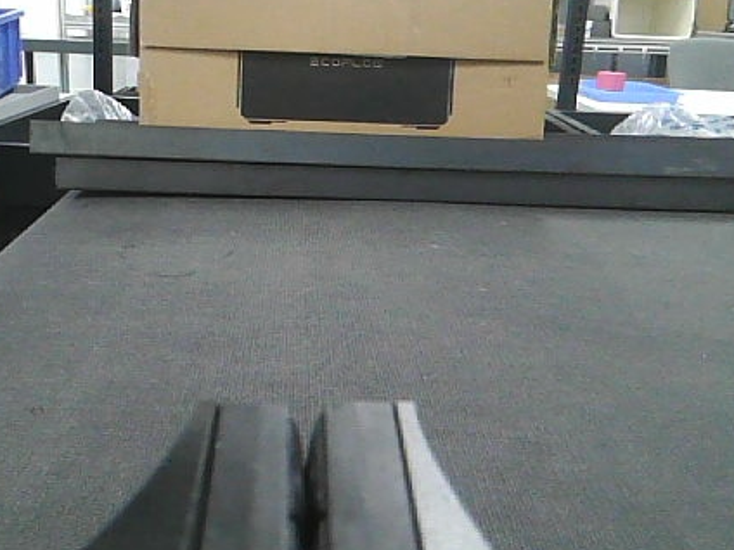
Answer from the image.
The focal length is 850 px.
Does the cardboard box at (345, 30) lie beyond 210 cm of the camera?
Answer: No.
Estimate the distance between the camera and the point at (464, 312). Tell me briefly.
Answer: That's 64.9 cm.
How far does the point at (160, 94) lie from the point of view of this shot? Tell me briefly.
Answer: Around 90.1 cm.
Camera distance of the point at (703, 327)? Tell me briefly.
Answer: 64.6 cm.
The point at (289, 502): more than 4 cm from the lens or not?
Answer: Yes.
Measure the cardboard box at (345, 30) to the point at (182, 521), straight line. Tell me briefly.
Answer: The distance is about 87.2 cm.
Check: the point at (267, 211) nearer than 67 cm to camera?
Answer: No.
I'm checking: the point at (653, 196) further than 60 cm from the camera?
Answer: Yes.
